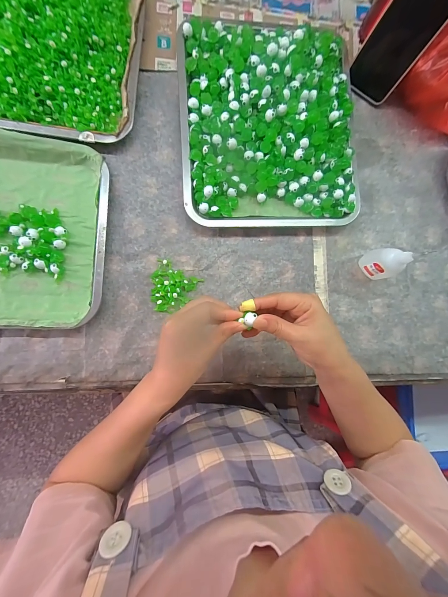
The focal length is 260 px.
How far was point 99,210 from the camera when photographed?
0.340m

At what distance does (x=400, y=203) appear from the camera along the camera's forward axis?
0.413 metres

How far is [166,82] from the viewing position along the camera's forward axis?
38.0 cm

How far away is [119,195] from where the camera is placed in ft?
1.178

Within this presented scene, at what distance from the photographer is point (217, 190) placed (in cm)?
36.1

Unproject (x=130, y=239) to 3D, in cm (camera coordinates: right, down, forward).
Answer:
(-13.1, -8.2, 36.0)

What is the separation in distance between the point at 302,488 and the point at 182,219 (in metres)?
0.350

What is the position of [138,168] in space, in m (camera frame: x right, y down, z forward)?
(-0.122, -0.187, 0.367)

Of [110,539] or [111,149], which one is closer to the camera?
[110,539]

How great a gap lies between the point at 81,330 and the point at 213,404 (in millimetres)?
235

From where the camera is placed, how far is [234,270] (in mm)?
376

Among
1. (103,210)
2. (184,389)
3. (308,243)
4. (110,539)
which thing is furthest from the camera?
(308,243)

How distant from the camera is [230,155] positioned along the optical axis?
1.192ft

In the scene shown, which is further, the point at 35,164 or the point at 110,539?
the point at 35,164

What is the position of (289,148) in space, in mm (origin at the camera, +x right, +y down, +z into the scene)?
(92, -211, 361)

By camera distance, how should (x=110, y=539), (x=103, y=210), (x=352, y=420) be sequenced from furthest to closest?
1. (x=103, y=210)
2. (x=352, y=420)
3. (x=110, y=539)

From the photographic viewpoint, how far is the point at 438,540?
198mm

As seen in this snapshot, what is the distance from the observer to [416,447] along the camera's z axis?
0.297m

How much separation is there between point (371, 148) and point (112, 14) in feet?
1.370

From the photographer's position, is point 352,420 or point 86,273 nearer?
point 352,420

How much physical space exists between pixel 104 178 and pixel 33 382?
284 mm

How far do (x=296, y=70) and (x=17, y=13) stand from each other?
1.163 feet

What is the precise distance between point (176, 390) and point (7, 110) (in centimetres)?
41.0
